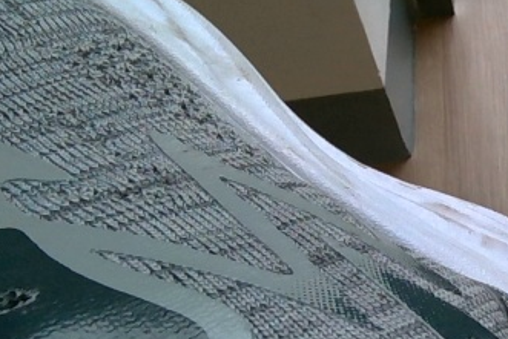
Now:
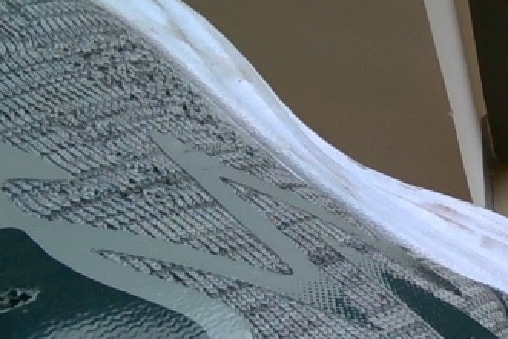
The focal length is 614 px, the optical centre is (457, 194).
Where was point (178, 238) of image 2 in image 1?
on the gripper
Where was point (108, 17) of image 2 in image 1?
moved
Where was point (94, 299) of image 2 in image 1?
on the gripper
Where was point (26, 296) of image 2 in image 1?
on the gripper
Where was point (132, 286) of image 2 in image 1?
on the gripper
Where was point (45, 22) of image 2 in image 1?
moved
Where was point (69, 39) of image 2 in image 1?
moved
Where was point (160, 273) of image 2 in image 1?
on the gripper
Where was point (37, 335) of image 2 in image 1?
on the gripper
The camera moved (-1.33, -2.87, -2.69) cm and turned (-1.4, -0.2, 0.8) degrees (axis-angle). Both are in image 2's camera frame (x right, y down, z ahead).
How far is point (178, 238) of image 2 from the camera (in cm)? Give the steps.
Match in image 1: it moves with the camera, so can't triangulate
Estimated depth ≈ 8.5 cm
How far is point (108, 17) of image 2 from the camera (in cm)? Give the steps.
Match in image 1: it moved, so can't triangulate
Estimated depth ≈ 14.2 cm
